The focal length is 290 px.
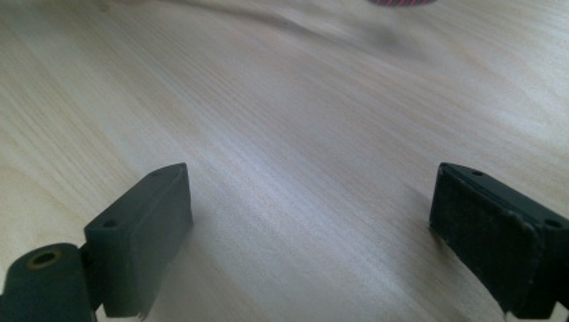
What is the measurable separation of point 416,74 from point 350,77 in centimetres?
3.1

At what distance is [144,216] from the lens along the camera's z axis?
0.063 metres

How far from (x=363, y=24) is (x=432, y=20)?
0.038m

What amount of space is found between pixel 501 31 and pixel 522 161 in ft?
0.254

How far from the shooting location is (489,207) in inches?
2.67

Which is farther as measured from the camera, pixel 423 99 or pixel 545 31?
pixel 545 31

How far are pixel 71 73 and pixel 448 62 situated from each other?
0.588 ft

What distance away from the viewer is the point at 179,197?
81 millimetres

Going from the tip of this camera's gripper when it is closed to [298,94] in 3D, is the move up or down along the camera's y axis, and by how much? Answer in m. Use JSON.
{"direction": "up", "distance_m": 0.036}

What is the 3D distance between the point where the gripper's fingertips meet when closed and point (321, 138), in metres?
0.018

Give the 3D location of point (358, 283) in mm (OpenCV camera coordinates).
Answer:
(24, 39, 93)

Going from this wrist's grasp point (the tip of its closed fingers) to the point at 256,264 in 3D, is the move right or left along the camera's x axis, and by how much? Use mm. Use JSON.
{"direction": "left", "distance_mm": 18}

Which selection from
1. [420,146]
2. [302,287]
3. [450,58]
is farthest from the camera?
[450,58]

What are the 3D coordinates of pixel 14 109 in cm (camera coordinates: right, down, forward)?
(-11.7, -2.2, 12.6)

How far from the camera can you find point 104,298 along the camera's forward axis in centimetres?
6.1

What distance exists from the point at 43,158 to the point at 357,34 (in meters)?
0.151

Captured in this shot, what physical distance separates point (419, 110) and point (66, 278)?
0.129 metres

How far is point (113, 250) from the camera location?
0.189ft

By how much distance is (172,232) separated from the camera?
0.251 ft

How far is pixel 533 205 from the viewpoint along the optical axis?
0.065 metres

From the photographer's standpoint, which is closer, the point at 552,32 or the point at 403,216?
the point at 403,216

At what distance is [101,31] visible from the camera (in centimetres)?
15.1

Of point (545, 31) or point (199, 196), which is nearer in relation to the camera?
point (199, 196)

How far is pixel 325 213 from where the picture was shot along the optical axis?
10.4 centimetres

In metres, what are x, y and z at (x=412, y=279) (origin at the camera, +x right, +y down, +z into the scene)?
(0.042, 0.038, 0.094)

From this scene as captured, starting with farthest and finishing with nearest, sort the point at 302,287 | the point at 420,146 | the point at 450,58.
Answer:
the point at 450,58 → the point at 420,146 → the point at 302,287

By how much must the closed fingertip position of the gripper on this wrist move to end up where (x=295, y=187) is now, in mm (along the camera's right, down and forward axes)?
(-4, 3, -4)
